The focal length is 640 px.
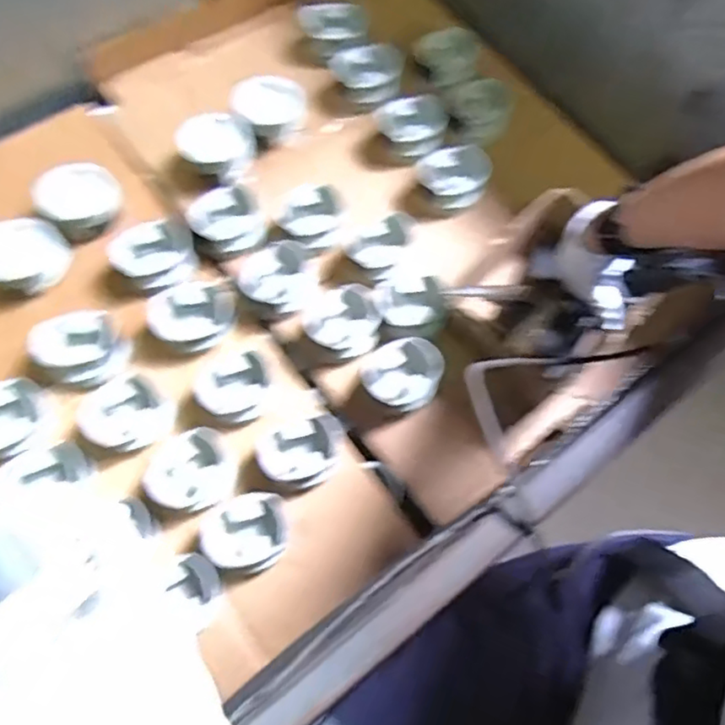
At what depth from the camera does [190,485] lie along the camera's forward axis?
652 mm

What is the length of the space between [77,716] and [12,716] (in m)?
0.03

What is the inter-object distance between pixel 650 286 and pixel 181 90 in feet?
2.16

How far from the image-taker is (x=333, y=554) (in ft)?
2.19

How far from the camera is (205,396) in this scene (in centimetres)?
68.0

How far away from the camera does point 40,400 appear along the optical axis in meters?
0.66

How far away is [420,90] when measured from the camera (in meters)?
0.83

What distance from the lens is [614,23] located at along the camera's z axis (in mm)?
759

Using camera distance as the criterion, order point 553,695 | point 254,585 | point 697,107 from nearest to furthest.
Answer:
point 553,695
point 254,585
point 697,107

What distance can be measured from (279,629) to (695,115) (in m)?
0.73

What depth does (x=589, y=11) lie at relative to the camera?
0.78 metres

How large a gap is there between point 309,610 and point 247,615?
0.202ft

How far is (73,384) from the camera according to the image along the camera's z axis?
2.214 feet

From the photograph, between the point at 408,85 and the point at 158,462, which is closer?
the point at 158,462

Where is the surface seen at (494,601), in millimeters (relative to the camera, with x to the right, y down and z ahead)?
(80, 146, 390)

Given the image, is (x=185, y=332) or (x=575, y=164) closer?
(x=185, y=332)

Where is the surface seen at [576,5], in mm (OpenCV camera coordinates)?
(265, -441, 785)

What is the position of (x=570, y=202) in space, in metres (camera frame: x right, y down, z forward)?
(0.233, -0.179, 0.717)

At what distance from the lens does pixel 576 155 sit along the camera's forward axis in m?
0.79

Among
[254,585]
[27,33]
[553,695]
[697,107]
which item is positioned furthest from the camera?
[27,33]

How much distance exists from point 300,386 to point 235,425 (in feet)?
0.29

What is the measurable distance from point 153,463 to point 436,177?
467 mm

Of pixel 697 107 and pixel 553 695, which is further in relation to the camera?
pixel 697 107
